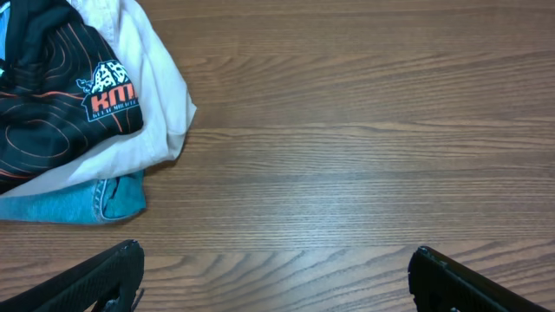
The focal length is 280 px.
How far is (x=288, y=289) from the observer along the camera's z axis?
30.4 centimetres

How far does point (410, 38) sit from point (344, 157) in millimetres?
241

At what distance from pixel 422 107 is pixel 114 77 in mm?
389

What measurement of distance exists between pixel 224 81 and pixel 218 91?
0.064ft

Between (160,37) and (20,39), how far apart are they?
17.8 centimetres

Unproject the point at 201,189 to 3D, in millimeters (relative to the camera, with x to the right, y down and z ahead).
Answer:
(-94, 40, 345)

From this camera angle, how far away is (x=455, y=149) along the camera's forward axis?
1.220ft

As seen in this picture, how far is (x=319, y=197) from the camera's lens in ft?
1.129

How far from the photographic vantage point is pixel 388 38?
44.5cm

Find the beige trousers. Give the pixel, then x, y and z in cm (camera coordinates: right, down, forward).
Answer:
(165, 103), at (-13.9, -6.6, 34.4)

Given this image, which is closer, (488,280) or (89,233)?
(488,280)

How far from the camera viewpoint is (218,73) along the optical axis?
0.414 m

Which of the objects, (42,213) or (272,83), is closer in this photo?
(42,213)

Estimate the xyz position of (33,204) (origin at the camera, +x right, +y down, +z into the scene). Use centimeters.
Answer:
(-26.7, 5.2, 30.3)

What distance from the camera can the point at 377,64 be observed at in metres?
0.425

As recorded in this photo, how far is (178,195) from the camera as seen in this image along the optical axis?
0.341 metres

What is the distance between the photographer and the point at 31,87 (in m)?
0.273

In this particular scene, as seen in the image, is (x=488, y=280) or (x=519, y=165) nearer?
(x=488, y=280)
